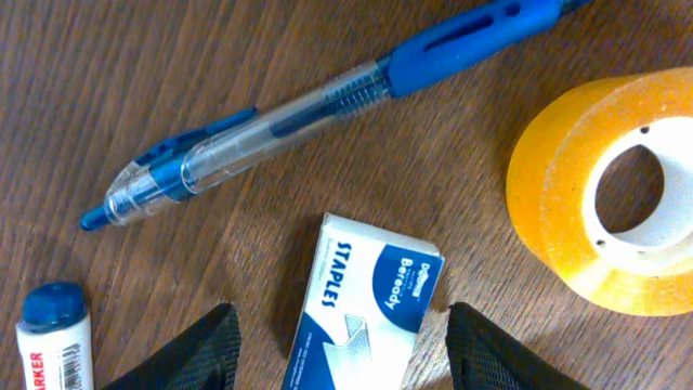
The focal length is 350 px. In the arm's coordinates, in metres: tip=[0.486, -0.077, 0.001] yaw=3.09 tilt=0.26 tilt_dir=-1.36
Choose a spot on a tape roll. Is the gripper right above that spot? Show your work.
Tape roll: at (626, 269)
Where the gripper would land: (343, 320)
Error right in the picture ≈ 0.066 m
Error up in the picture ≈ 0.019 m
Picture right, in the arm's axes = (cos(yaw), sin(yaw)) = (cos(3.09), sin(3.09)) = (-0.999, 0.052)
Picture up, in the arm's axes = (-sin(yaw), cos(yaw)) = (-0.052, -0.999)
Move = error right × picture right + error up × picture up = 0.066 × (-0.999, 0.052) + 0.019 × (-0.052, -0.999) = (-0.067, -0.016) m
New position = tip + move = (0.486, -0.077) + (-0.067, -0.016) = (0.419, -0.093) m
Distance to move = √((-0.067)² + (-0.016)²) = 0.069 m
Lined up (within 0.02 m)? 0.069 ≥ 0.02, so no
